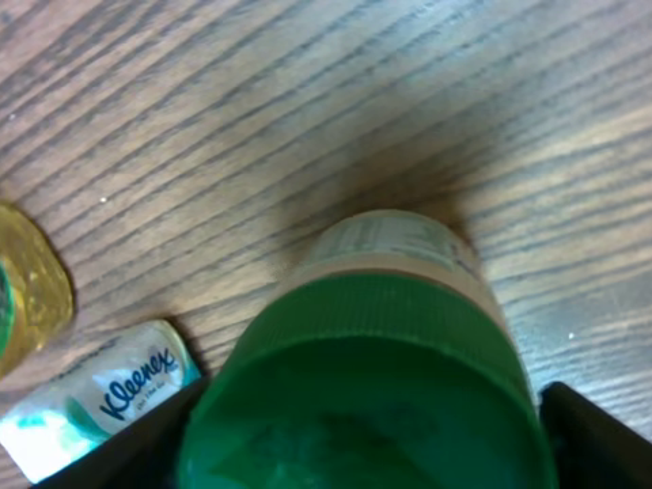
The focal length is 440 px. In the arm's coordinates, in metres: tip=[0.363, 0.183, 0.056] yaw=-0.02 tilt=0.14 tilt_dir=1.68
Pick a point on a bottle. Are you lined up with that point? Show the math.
Bottle: at (18, 299)
Spot straight below the gripper: (391, 404)
Error right in the image ≈ -0.120 m
Error up in the image ≈ 0.004 m
Image right, in the arm's axes = (cos(yaw), sin(yaw)) = (cos(-0.02), sin(-0.02)) = (1.000, -0.020)
Image up, in the arm's axes = (-sin(yaw), cos(yaw)) = (0.020, 1.000)
Move = error right × image right + error up × image up = -0.120 × (1.000, -0.020) + 0.004 × (0.020, 1.000) = (-0.120, 0.006) m
Target = tip + move = (0.363, 0.183) + (-0.120, 0.006) = (0.243, 0.189) m
Distance to move = √((-0.120)² + 0.006²) = 0.120 m
Lined up (within 0.02 m)? 0.120 ≥ 0.02, so no
